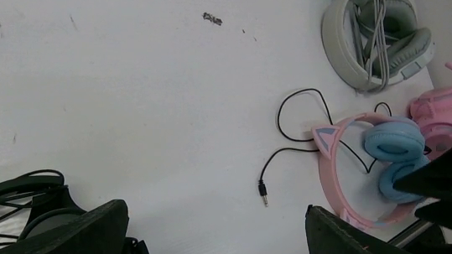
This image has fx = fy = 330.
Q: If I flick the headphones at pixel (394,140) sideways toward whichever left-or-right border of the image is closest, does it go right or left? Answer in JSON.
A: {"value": "right"}
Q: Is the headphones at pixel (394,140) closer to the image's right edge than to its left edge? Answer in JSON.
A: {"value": "yes"}
